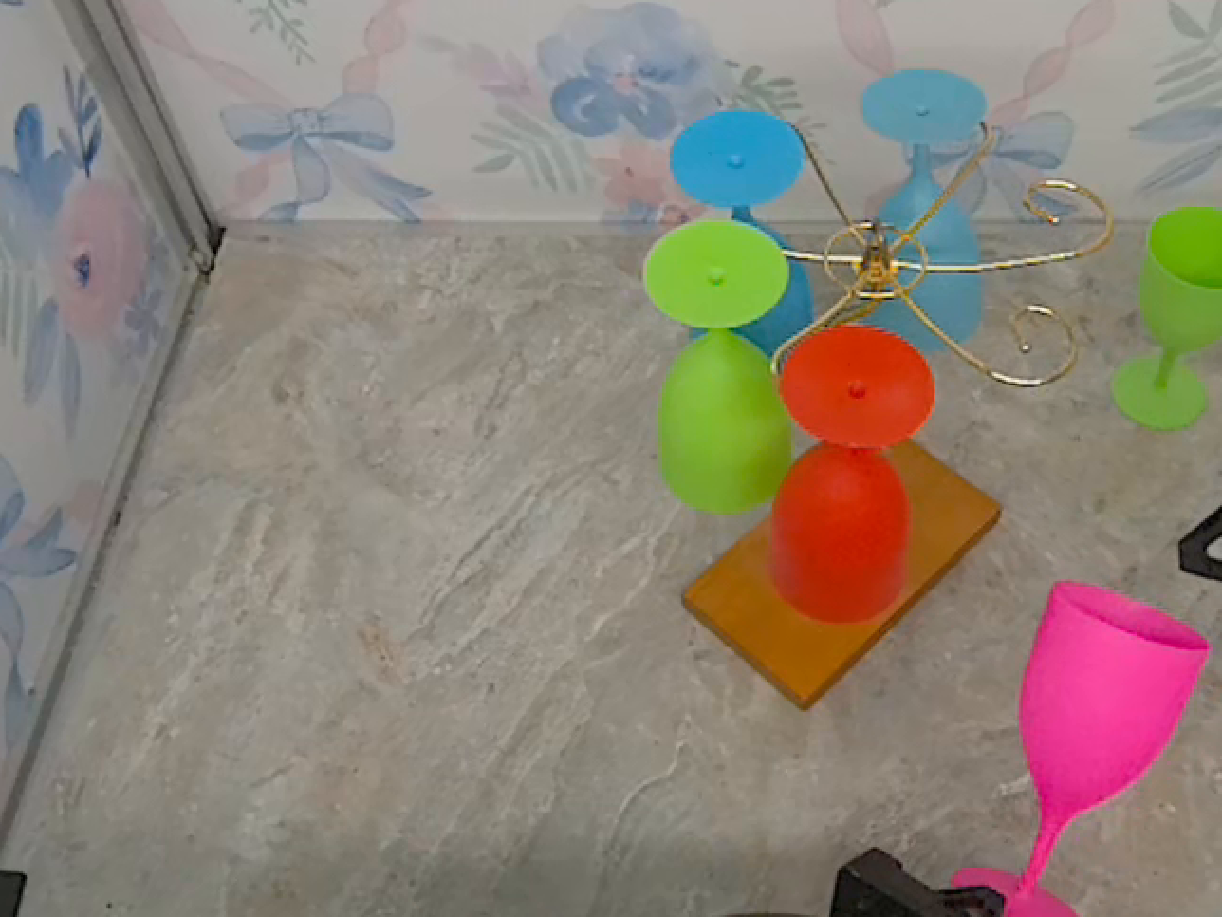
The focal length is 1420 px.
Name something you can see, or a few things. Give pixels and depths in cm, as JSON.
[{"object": "red wine glass", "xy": [847, 393], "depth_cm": 69.3}, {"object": "gold wire rack wooden base", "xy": [898, 253], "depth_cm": 78.3}]
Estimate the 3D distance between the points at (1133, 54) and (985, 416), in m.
0.314
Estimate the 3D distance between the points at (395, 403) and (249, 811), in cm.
33.6
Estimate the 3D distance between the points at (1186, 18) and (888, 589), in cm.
56.5
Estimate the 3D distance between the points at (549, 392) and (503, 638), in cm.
22.4
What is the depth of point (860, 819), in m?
0.911
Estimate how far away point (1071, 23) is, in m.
1.117
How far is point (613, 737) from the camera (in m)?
0.944
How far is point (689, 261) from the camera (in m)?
0.735
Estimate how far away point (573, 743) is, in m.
0.936
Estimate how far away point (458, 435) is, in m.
1.103
